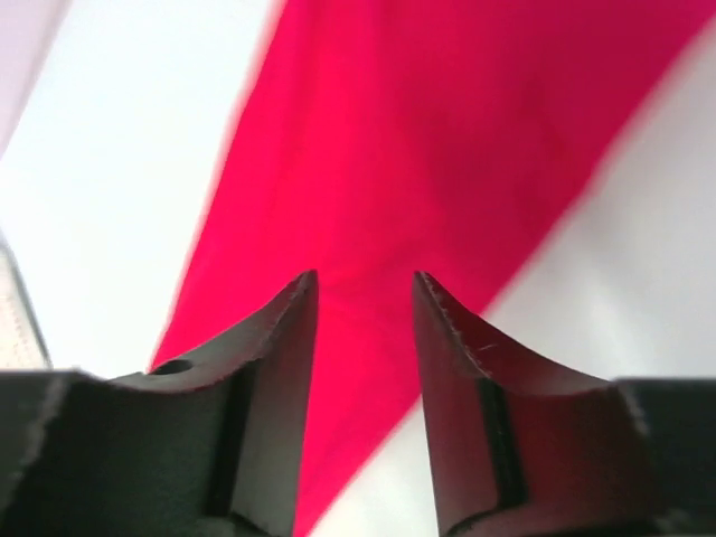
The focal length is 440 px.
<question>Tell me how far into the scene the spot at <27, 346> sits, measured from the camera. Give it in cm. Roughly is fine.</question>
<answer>~59 cm</answer>
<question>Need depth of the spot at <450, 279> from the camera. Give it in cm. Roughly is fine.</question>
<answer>~24 cm</answer>
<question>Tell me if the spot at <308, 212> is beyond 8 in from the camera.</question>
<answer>Yes</answer>
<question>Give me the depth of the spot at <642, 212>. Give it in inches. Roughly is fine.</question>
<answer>~8 in</answer>
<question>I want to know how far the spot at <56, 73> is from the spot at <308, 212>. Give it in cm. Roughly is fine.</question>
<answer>~31 cm</answer>
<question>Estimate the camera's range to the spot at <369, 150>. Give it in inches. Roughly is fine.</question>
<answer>~10 in</answer>
